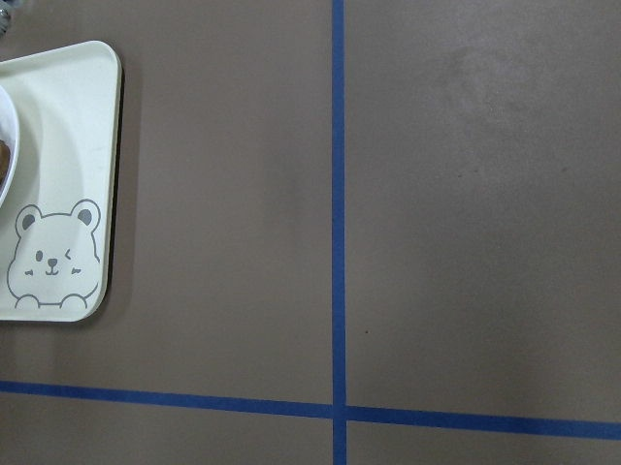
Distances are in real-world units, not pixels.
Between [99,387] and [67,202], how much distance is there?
17.7cm

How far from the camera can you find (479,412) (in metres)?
0.296

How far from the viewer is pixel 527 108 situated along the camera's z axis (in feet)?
1.035

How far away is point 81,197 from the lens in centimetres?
42.8

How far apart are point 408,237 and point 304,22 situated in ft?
0.676

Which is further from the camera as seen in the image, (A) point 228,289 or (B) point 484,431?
(A) point 228,289

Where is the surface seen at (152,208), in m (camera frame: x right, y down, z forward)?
(-0.142, -0.020, 0.402)

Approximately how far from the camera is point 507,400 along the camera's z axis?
0.957 feet

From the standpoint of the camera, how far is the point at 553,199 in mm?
302

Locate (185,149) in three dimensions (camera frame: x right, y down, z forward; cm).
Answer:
(-11.2, -7.3, 40.1)

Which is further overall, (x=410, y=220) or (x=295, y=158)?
(x=295, y=158)

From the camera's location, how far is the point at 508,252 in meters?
0.305

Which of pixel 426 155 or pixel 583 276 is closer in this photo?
pixel 583 276

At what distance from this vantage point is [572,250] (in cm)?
29.3

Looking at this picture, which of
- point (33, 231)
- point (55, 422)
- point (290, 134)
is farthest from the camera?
point (33, 231)

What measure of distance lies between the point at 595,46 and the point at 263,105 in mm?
249

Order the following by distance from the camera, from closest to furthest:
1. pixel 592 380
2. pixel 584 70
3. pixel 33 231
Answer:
pixel 592 380, pixel 584 70, pixel 33 231

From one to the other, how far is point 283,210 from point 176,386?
169 mm

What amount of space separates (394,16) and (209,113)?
17.6cm

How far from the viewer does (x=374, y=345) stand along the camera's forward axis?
32.4cm

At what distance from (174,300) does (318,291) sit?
0.423ft

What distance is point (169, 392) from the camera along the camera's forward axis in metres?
0.370

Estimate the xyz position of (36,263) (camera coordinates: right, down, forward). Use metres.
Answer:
(-0.267, 0.032, 0.434)
